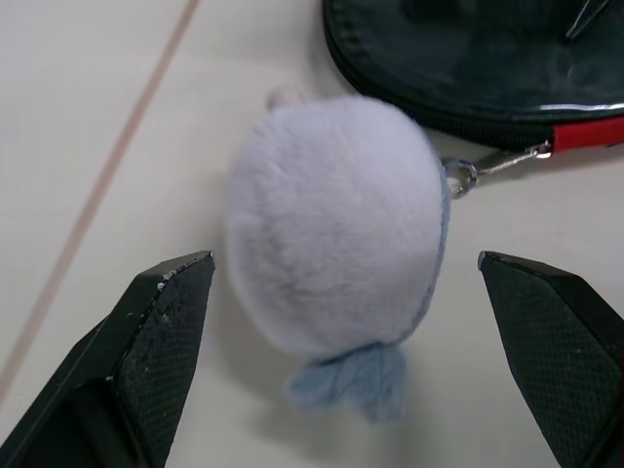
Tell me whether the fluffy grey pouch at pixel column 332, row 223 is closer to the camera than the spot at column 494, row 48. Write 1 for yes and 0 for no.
1
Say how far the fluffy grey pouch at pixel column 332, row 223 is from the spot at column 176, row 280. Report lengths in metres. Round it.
0.04
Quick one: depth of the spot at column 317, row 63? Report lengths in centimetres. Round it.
19
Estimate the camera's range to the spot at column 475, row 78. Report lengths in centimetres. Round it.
16
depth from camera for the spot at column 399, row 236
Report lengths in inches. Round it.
4
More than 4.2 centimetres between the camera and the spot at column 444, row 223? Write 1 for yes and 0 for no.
1
